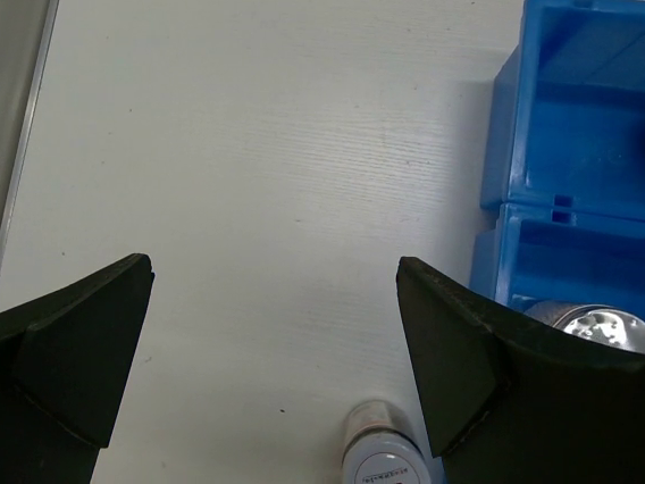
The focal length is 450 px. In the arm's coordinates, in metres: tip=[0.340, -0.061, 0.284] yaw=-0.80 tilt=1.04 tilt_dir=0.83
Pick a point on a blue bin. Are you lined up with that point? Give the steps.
Blue bin: pixel (575, 115)
Where the gripper would land if lowered vertically: (312, 278)
Offset right in the image ≈ 0.242 m
Offset up in the image ≈ 0.147 m
Image right, in the arm's axes = (cos(yaw), sin(yaw)) = (cos(-0.80), sin(-0.80)) = (0.697, -0.717)
Image up, in the arm's axes = (-sin(yaw), cos(yaw)) = (0.717, 0.697)
Move = offset right * image right + offset up * image up = 0.242 * (0.697, -0.717) + 0.147 * (0.717, 0.697) = (0.274, -0.071) m
Target = tip + move = (0.340, -0.061) + (0.274, -0.071) = (0.614, -0.132) m
Length of the move = sqrt(0.274^2 + (-0.071)^2) = 0.283 m
Lined up (within 0.02 m)? 0.283 >= 0.02, so no
